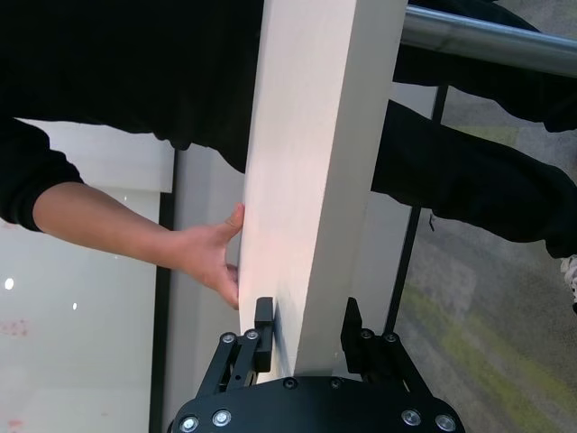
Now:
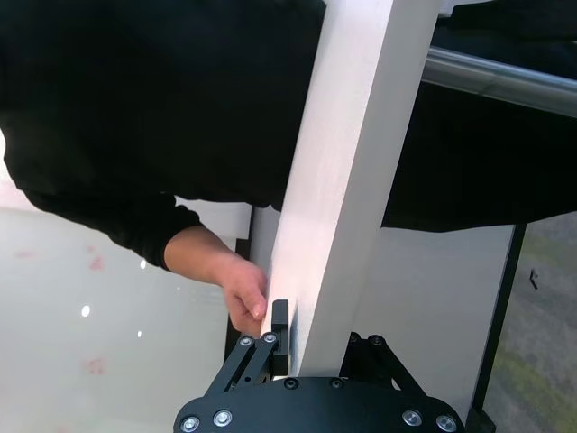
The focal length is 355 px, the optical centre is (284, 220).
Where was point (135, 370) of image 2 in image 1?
[62, 328]
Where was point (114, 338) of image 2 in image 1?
[36, 298]
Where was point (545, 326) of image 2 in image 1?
[439, 261]
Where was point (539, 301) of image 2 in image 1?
[435, 241]
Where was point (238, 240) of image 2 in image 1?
[162, 194]
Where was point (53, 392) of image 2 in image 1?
out of view
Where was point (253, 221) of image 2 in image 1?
[177, 172]
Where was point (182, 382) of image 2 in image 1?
[113, 336]
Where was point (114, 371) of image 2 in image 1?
[39, 331]
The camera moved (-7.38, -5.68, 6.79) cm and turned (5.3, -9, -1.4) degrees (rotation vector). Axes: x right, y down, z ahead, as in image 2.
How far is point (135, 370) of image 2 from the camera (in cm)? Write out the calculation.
In image 1: (62, 328)
Lens distortion: small
With the camera's turn undone = (62, 328) rotated by (-5.3, 9, 1.4) degrees = (125, 350)
Shift in y = 350 - 370 = -20 px
Pixels from centre = 350 - 220 = 130 px
Depth = (focal length * move down - pixels from centre * move ahead) / shift = (355 * (-5.68) - 130 * 6.79) / (-20) = (-2016.4 - 882.7) / (-20) = -2899.1 / (-20) = 145.0 cm
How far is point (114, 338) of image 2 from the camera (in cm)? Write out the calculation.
In image 1: (36, 298)
Lens distortion: small
With the camera's turn undone = (36, 298) rotated by (-5.3, 9, 1.4) degrees = (105, 319)
Shift in y = 319 - 338 = -19 px
Pixels from centre = 319 - 220 = 99 px
Depth = (focal length * move down - pixels from centre * move ahead) / shift = (355 * (-5.68) - 99 * 6.79) / (-19) = (-2016.4 - 672.21) / (-19) = -2688.61 / (-19) = 141.5 cm
